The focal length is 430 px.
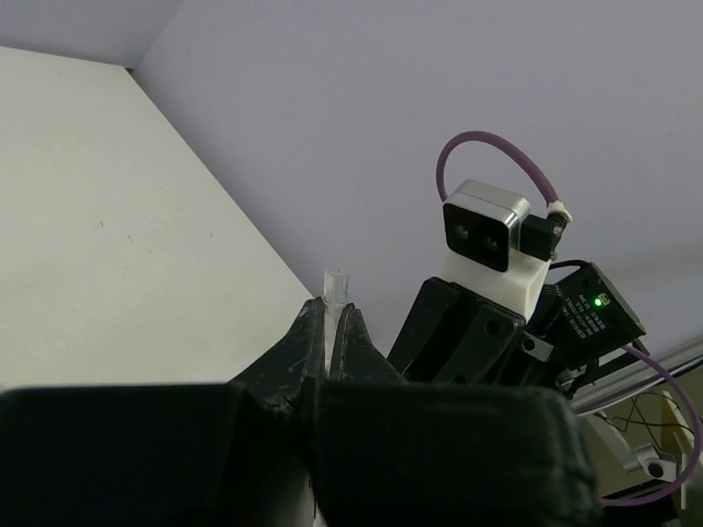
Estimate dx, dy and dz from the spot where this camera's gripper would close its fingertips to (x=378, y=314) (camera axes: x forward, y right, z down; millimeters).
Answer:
(691, 58, 75)

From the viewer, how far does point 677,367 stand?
2.220ft

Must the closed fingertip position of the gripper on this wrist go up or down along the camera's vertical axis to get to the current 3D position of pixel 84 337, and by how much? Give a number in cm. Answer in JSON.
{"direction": "down", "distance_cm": 5.5}

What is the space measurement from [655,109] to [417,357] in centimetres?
61.3

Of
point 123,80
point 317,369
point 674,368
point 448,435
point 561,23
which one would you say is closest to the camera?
point 448,435

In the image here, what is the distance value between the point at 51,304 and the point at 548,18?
733 mm

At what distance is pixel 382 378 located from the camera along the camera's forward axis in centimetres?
8.3

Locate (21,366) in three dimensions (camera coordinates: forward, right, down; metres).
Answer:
(0.380, -0.294, 0.088)

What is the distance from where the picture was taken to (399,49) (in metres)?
0.688

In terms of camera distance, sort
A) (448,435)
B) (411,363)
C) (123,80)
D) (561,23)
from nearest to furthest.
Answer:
(448,435)
(411,363)
(561,23)
(123,80)

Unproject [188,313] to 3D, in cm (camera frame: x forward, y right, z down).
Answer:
(56.2, -21.3, 6.0)

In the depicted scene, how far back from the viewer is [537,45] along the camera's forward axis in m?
0.629

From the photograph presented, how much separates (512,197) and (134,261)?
482 mm

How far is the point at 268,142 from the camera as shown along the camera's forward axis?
0.798 metres

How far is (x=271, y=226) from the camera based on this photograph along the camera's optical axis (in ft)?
2.779

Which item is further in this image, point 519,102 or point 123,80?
point 123,80

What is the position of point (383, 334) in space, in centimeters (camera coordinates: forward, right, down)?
(84.8, 6.3, 13.1)

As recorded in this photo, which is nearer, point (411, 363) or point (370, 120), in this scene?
point (411, 363)

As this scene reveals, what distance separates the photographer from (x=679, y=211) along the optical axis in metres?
0.636

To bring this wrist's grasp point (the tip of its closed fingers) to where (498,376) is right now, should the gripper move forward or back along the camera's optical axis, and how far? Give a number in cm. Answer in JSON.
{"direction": "forward", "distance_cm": 7.5}

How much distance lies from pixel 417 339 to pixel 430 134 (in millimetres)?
553

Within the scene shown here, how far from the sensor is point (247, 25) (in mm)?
745

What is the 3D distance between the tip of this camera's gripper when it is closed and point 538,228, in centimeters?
12.9

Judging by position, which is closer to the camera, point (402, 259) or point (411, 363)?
point (411, 363)

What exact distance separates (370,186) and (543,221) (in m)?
0.562

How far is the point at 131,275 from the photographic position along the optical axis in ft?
1.738

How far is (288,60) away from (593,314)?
668mm
